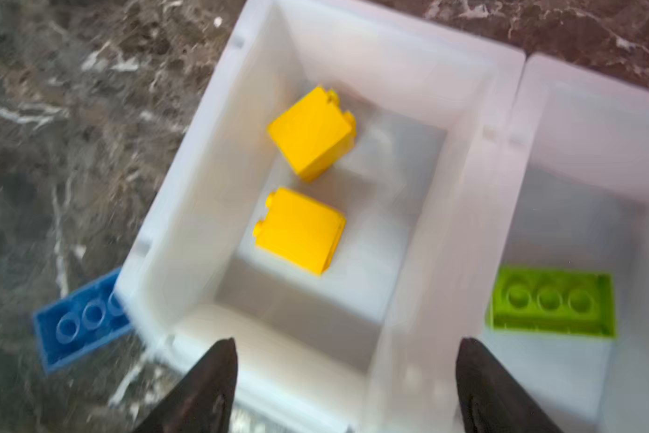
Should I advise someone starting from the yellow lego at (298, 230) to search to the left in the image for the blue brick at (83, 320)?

Yes

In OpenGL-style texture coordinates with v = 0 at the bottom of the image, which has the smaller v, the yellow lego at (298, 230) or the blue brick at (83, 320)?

The blue brick

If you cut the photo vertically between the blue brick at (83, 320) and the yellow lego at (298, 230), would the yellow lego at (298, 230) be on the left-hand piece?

No

